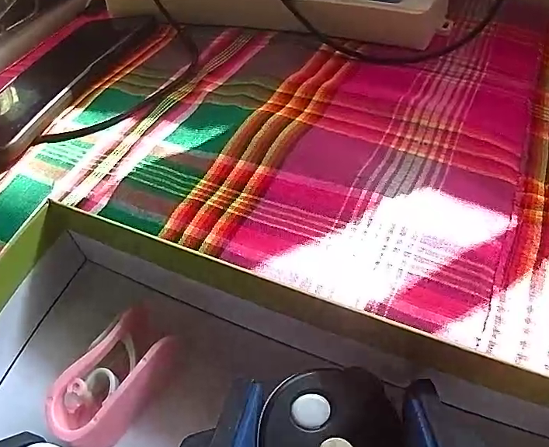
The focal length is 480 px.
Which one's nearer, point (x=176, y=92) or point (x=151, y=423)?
point (x=151, y=423)

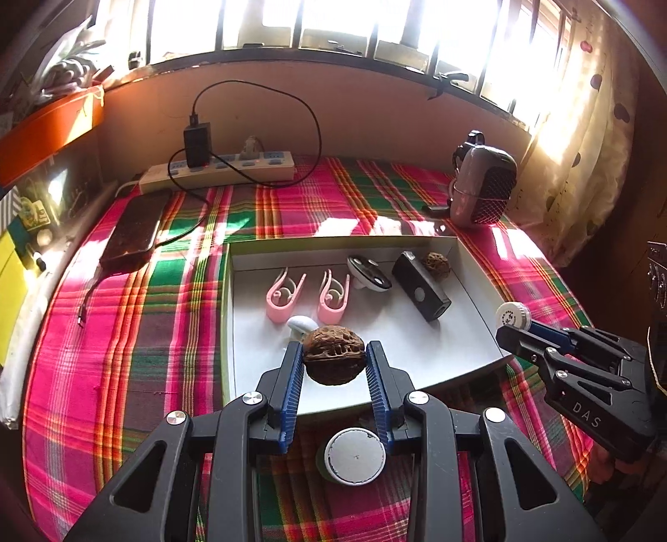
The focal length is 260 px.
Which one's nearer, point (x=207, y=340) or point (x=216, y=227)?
point (x=207, y=340)

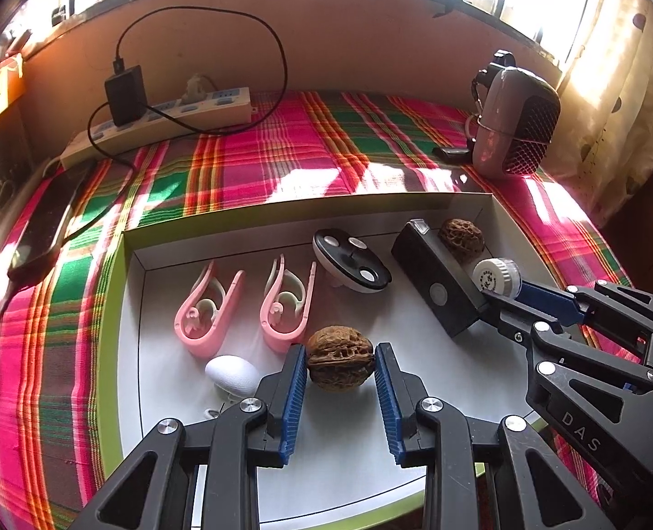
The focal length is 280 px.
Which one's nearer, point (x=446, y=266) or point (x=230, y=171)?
point (x=446, y=266)

